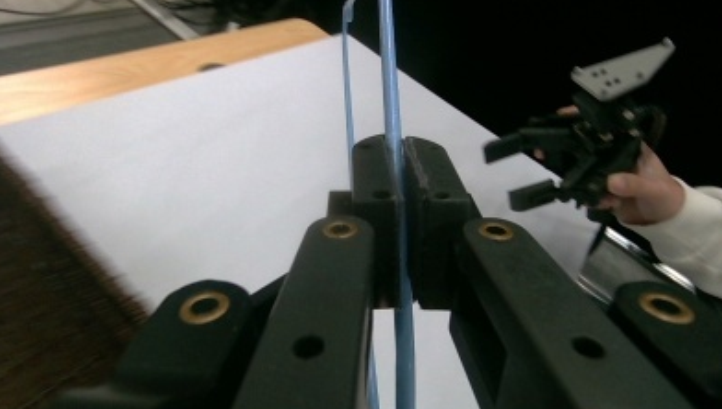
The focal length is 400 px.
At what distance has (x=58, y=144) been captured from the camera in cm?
36.9

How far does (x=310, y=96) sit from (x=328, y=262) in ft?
1.614

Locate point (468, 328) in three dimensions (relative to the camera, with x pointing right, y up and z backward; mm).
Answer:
(22, -26, -81)

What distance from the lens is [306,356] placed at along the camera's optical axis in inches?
2.21

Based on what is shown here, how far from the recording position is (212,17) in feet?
6.370

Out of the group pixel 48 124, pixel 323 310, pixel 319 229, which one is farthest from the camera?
pixel 48 124

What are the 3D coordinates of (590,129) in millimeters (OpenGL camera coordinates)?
(218, 71, -372)

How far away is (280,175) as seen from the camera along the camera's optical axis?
421 mm

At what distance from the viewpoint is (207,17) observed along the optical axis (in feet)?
6.319

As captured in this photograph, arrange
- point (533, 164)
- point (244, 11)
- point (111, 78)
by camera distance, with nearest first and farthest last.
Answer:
point (111, 78) → point (533, 164) → point (244, 11)

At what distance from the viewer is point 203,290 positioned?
0.066 meters

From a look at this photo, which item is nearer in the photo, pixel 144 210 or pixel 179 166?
pixel 144 210

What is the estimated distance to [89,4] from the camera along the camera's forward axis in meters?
1.702

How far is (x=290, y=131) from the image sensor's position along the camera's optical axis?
0.473 m

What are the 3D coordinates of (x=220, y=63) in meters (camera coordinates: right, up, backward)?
(-0.195, 0.196, -0.561)

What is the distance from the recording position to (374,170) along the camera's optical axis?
0.335ft

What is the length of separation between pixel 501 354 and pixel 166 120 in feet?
1.450

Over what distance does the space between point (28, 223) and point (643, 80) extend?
45.6 cm

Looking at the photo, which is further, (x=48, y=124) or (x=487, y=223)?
(x=48, y=124)

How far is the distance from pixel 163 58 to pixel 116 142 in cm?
19.9

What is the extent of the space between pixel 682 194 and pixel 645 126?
0.086 metres

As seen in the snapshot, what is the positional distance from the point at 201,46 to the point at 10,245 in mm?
382

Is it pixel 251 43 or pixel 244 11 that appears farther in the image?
pixel 244 11
